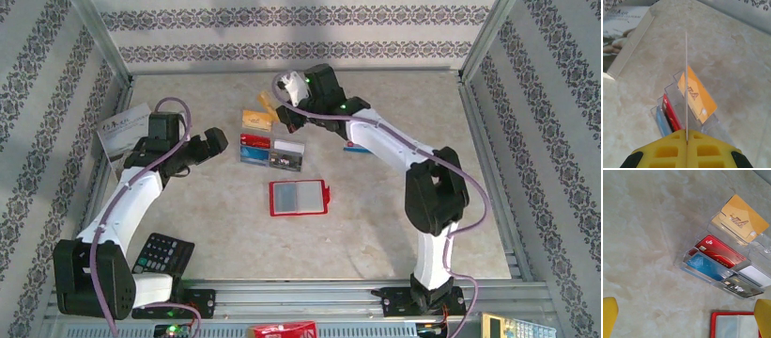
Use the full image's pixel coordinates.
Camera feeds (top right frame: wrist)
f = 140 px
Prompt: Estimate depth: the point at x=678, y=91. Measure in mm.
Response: It's about 246 millimeters away.

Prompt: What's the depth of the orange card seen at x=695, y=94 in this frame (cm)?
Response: 21.2 centimeters.

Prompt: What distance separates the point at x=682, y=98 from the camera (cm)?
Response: The depth is 23.9 centimeters.

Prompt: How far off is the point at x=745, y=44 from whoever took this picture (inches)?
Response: Depth: 14.2 inches.

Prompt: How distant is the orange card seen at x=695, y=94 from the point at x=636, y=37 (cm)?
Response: I'd say 31.8 centimeters.

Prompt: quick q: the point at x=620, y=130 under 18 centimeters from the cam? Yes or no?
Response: No

